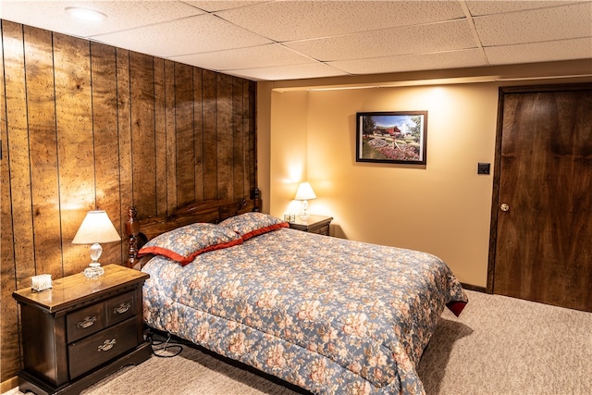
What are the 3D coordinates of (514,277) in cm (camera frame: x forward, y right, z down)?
(416, 221, 81)

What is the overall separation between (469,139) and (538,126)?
0.62m

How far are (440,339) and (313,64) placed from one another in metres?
2.48

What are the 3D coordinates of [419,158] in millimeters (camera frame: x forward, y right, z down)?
(4508, 1350, -425)

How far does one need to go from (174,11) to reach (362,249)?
92.4 inches

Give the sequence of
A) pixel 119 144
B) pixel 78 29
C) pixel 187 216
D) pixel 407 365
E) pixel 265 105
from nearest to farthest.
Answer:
1. pixel 407 365
2. pixel 78 29
3. pixel 119 144
4. pixel 187 216
5. pixel 265 105

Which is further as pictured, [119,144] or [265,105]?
[265,105]

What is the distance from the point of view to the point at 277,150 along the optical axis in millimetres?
4707

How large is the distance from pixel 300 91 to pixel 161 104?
1973 millimetres

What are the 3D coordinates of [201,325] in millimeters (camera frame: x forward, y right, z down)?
(2820, -648, 873)

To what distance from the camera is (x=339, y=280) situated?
2801mm

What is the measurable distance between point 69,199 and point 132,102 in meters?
0.91

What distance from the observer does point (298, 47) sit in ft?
9.39

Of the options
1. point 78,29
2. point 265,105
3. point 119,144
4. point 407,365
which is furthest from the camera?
point 265,105

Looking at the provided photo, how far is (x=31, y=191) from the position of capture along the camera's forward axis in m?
2.67

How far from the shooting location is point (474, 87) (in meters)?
4.16

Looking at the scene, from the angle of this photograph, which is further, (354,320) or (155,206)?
(155,206)

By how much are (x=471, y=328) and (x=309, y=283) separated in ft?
5.52

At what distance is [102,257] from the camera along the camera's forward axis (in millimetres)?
3166

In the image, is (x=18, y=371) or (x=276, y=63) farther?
(x=276, y=63)

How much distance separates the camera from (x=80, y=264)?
3000 mm

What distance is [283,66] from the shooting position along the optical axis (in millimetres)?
3578

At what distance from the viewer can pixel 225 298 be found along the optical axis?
274cm
